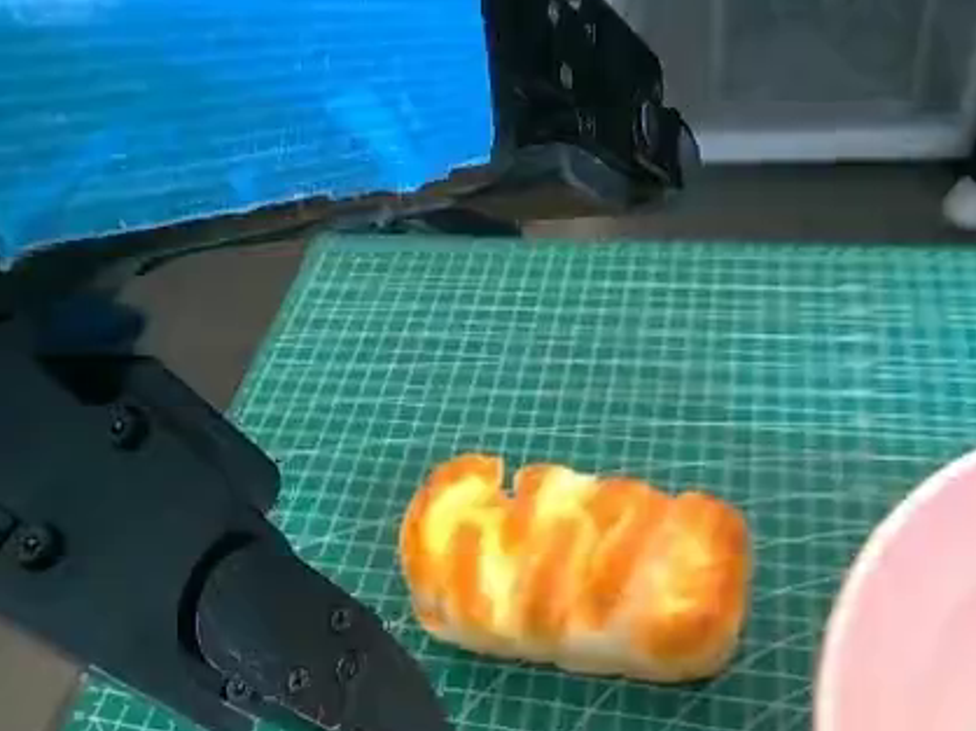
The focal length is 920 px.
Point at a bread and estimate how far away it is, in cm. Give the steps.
Position in the image: (589, 575)
Opposite edges: (400, 538), (746, 601)
Apparent span = sqrt((746 - 400)**2 + (601 - 538)**2) = 352 px
Real span ~ 11.0 cm
Depth = focal length * real span / apparent span = 920 * 11.0 / 352 = 28.8 cm
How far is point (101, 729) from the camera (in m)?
0.31
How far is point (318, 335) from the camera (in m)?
0.43
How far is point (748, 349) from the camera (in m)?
0.39
